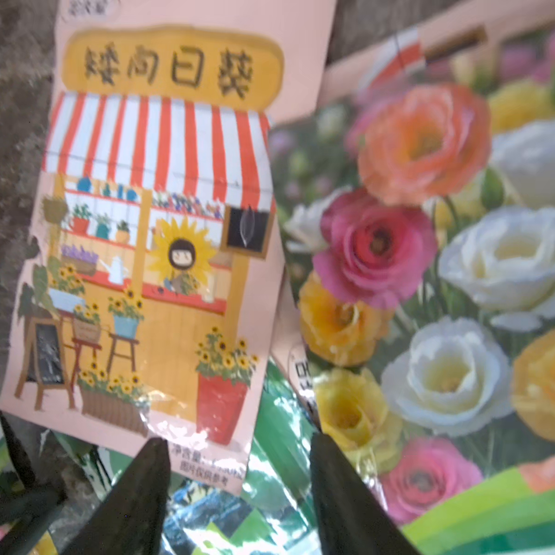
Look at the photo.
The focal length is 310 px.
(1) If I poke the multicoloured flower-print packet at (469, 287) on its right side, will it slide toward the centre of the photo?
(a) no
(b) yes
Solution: (b)
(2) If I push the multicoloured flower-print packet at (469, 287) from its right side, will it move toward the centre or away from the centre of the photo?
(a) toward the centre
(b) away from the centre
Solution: (a)
